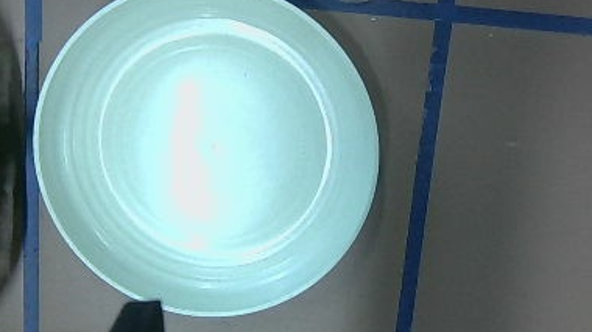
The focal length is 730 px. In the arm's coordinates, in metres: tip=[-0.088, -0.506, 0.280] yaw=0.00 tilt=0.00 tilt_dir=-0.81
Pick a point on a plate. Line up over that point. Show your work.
Plate: pixel (209, 147)
Spot straight below the gripper: (359, 111)
Error right in the picture ≈ -0.089 m
Error up in the picture ≈ -0.023 m
Picture right, in the arm's axes = (cos(yaw), sin(yaw)) = (cos(0.00), sin(0.00)) = (1.000, 0.000)
Picture up, in the arm's axes = (-sin(yaw), cos(yaw)) = (0.000, 1.000)
Move = error right × picture right + error up × picture up = -0.089 × (1.000, 0.000) + (-0.023) × (0.000, 1.000) = (-0.089, -0.023) m
Target = tip + move = (-0.088, -0.506) + (-0.089, -0.023) = (-0.177, -0.529) m
Length of the move = √((-0.089)² + (-0.023)²) = 0.092 m
Lined up to begin with (within 0.02 m)? 0.092 ≥ 0.02, so no
